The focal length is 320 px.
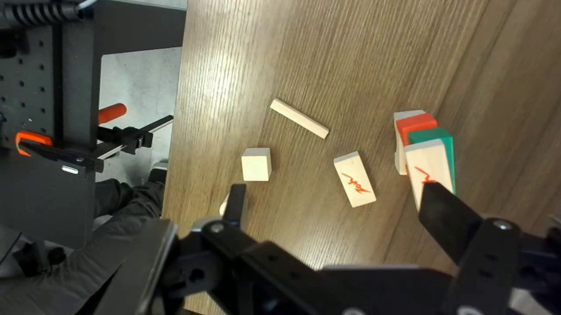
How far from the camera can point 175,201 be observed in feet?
1.411

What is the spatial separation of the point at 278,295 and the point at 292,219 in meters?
0.337

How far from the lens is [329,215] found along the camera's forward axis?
1.321 ft

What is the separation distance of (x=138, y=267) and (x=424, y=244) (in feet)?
1.256

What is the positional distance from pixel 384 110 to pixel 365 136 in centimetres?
3.4

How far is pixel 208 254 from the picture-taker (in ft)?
0.359

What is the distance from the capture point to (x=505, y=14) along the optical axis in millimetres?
301

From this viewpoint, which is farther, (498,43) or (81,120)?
(81,120)

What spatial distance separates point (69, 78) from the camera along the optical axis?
1.198 ft

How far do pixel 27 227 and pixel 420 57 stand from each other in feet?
1.830

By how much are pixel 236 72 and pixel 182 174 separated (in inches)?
5.95

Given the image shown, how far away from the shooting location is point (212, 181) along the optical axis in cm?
41.1

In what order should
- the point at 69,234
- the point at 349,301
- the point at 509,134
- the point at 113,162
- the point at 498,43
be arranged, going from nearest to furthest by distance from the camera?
the point at 349,301 → the point at 498,43 → the point at 509,134 → the point at 69,234 → the point at 113,162

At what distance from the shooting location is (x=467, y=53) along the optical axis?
0.316 m

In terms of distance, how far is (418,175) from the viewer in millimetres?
257

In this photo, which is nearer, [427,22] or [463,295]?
[463,295]

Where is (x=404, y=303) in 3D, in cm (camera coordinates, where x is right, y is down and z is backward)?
(3.2, 3.7, -8.2)

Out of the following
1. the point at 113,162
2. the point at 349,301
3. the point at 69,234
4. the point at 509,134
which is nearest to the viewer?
the point at 349,301

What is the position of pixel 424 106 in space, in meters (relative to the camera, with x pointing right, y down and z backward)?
(0.152, -0.055, -0.339)

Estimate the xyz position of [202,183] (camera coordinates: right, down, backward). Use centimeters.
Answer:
(-10.1, 3.3, -41.5)

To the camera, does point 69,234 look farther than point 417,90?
Yes

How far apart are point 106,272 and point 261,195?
75.4 centimetres

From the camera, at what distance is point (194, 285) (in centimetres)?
11.4
